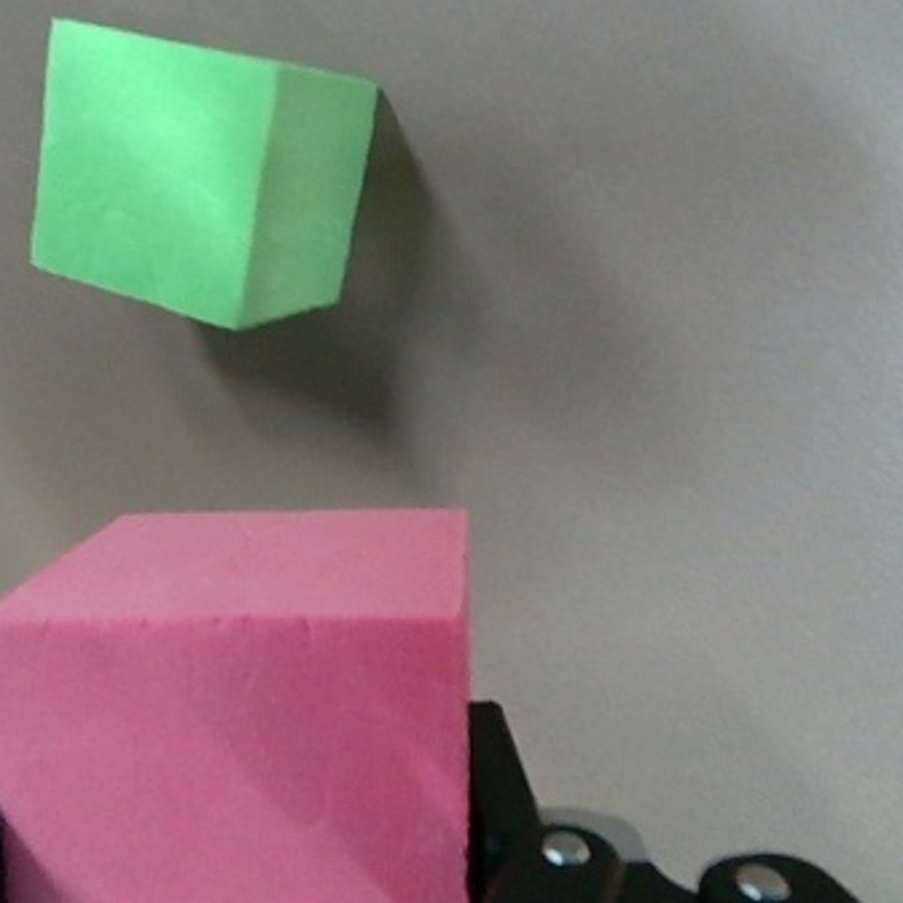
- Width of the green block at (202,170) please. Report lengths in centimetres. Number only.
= 7.9
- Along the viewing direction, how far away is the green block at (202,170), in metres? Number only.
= 0.230
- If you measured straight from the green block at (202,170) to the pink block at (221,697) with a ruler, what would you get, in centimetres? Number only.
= 13.9
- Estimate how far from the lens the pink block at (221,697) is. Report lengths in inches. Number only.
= 4.6
